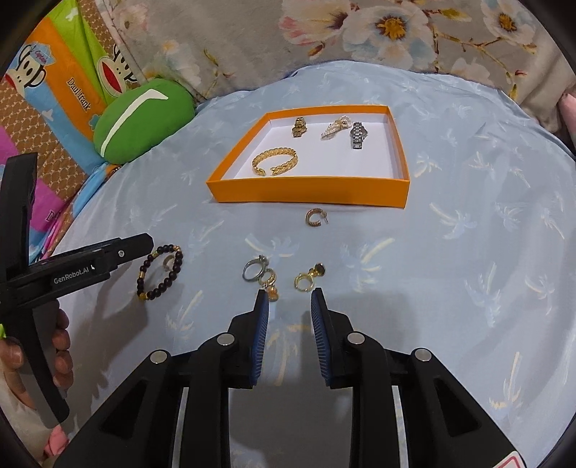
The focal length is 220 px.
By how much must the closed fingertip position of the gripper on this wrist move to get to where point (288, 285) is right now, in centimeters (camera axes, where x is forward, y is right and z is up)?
(3.7, -0.1, 0.4)

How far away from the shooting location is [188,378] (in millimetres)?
63

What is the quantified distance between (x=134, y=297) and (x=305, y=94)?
0.484m

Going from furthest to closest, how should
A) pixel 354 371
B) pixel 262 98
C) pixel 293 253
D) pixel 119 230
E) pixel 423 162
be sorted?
pixel 262 98, pixel 119 230, pixel 423 162, pixel 293 253, pixel 354 371

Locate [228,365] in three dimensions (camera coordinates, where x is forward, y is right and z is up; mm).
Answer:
(68, -22, -44)

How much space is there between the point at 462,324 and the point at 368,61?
0.565 m

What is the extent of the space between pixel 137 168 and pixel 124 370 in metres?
0.481

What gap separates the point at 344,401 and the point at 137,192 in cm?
44.8

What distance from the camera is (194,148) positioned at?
0.392m

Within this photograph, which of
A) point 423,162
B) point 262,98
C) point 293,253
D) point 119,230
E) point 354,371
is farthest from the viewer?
point 262,98

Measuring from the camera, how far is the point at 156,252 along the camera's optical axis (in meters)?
0.219

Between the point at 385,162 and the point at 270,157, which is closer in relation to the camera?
the point at 385,162

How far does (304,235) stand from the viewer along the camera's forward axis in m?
0.193

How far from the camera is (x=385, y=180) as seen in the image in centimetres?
16.9

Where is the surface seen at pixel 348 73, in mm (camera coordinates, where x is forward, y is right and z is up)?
(379, 131, 376)

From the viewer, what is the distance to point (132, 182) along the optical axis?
38.9cm

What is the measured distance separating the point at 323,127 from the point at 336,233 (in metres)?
0.218

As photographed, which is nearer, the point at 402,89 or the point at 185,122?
the point at 402,89

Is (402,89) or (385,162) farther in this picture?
(402,89)

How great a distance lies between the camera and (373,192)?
18.2 centimetres

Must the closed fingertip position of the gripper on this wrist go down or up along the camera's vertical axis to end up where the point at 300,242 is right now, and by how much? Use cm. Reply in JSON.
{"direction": "up", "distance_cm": 3.6}

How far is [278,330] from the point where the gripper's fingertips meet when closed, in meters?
0.031

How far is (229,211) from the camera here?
0.237 metres

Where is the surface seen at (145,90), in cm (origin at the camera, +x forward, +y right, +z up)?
(48.2, -46.9, 49.5)

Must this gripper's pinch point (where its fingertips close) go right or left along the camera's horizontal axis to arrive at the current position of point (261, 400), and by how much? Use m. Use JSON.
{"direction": "left", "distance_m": 0.019}

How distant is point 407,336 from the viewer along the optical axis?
12.1cm

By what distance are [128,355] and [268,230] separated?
0.187 meters
